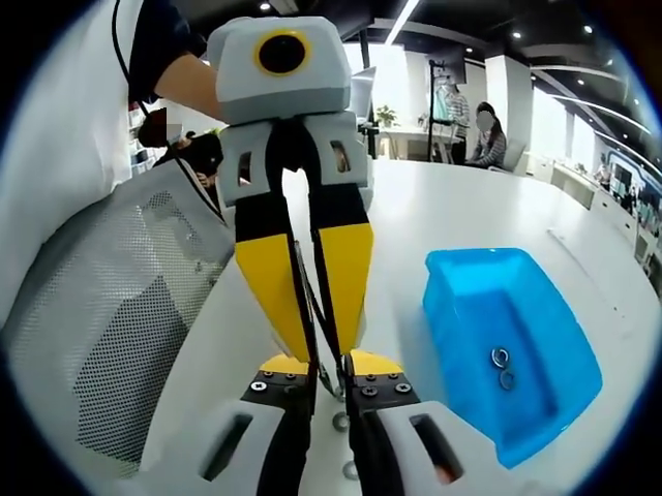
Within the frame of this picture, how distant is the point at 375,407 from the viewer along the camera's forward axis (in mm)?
61

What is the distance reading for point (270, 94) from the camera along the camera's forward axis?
9.1 centimetres

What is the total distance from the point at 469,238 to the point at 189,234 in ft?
1.252

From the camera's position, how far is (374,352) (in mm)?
153

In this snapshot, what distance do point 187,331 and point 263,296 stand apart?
193 mm

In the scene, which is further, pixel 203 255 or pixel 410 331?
pixel 203 255

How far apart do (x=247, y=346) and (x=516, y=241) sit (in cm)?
38.9

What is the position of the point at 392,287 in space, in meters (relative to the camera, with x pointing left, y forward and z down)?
(-0.059, 0.209, 0.034)

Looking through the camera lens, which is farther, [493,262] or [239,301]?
[239,301]

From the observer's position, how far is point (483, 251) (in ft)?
0.529

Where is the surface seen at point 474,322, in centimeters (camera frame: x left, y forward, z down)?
(-12.7, 15.9, 6.2)

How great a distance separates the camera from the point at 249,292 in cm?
21.4

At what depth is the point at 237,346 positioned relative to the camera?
0.161m

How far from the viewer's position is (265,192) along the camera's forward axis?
0.087 meters

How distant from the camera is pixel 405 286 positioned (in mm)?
208

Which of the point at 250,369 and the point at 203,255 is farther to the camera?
the point at 203,255

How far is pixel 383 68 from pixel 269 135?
14.180 ft

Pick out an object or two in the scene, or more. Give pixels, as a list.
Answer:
- tweezers (312,310)
